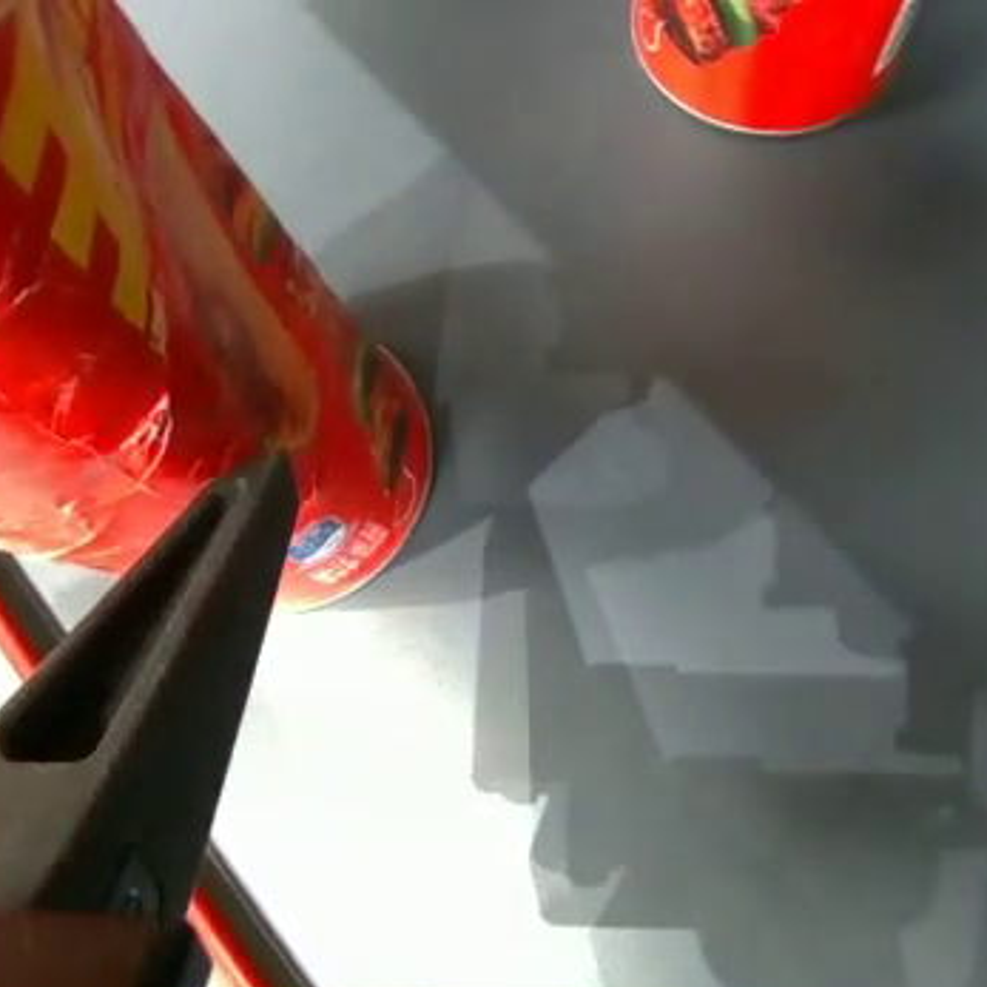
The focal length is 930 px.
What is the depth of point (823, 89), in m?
0.224
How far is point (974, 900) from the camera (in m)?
0.194
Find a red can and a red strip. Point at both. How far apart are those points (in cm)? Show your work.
Red can: at (772, 66), depth ~ 21.7 cm
Red strip: at (18, 644), depth ~ 22.7 cm
Offset across the image ~ 22.9 cm
Depth offset = 22.7 - 21.7 = 1.0 cm
Straight-line distance = sqrt(offset across the image**2 + depth offset**2) = sqrt(22.9**2 + 1.0**2) = 22.9 cm
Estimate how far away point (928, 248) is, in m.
0.236
